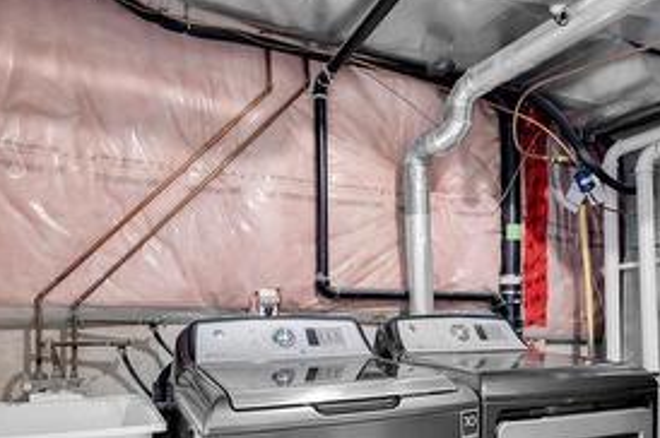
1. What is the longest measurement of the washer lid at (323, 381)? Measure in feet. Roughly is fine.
Roughly 2 ft.
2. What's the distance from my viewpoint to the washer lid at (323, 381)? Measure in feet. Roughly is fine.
About 5 ft.
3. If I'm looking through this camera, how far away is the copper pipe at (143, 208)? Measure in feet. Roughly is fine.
The depth is 6 ft.
